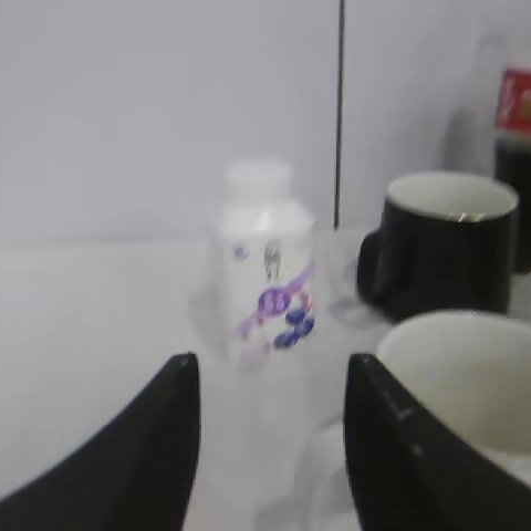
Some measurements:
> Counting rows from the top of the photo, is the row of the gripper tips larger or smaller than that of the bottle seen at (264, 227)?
Larger.
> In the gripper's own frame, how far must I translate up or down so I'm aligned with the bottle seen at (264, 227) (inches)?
Down by 0.9in.
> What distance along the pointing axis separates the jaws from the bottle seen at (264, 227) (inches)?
Approx. 6.9in.
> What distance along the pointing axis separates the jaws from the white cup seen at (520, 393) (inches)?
Approx. 2.9in.
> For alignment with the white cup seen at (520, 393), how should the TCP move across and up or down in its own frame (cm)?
Right by 9.6cm and down by 5.3cm.
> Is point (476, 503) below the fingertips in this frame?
Yes.
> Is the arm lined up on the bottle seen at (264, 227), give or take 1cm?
No.
